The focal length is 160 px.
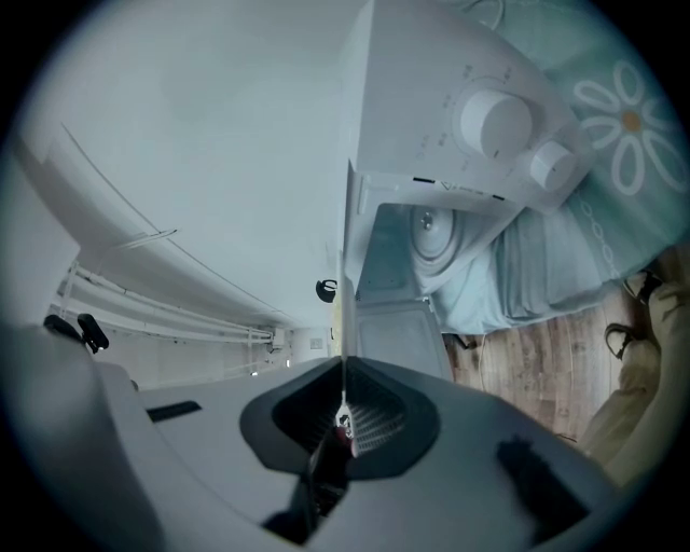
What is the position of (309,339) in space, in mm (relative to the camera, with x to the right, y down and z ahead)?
(-1081, 1865, 4535)

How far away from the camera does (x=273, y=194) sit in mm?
647

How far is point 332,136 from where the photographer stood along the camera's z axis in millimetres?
454

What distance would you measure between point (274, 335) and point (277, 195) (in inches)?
153.85

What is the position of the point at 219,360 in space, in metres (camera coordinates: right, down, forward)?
(-2.326, 1.556, 2.328)

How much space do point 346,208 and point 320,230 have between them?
0.811 meters

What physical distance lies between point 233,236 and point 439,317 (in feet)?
3.568

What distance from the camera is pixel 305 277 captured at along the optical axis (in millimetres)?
1502

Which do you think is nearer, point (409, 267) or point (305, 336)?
point (409, 267)

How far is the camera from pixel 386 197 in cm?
13.6

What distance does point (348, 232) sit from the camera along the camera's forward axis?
0.168 metres

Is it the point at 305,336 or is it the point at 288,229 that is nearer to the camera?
the point at 288,229

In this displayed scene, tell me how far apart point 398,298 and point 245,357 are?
4004mm

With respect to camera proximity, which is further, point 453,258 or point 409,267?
point 409,267

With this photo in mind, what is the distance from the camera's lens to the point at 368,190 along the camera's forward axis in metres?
0.126

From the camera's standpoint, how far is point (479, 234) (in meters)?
0.203

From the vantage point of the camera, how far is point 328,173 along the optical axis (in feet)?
1.935
